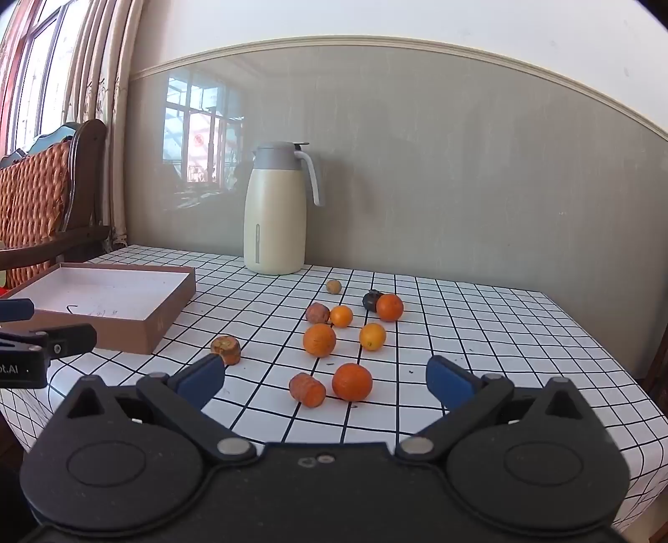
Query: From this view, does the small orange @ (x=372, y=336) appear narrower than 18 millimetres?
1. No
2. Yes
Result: 1
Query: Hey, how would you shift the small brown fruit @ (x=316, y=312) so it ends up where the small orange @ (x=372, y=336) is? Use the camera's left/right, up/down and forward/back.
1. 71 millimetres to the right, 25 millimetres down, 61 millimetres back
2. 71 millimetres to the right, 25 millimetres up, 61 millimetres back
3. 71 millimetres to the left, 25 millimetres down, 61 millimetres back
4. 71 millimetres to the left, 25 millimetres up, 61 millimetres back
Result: 1
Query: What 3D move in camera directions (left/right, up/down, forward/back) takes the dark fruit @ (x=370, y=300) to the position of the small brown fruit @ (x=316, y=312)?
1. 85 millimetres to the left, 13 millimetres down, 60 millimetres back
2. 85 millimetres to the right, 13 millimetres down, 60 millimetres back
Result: 1
